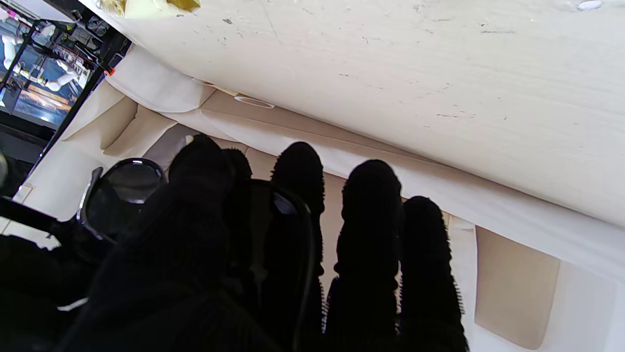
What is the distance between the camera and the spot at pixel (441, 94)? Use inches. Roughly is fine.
It's 11 inches away.

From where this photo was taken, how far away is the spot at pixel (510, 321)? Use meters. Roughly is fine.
I'd say 0.31 meters.

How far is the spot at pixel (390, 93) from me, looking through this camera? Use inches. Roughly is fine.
The camera is 12 inches from the spot at pixel (390, 93).

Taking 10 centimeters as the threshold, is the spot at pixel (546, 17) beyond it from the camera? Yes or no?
Yes

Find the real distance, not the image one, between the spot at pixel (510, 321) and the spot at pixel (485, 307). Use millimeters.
Approximately 27 millimeters.

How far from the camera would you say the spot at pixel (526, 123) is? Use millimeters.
243 millimeters, roughly.

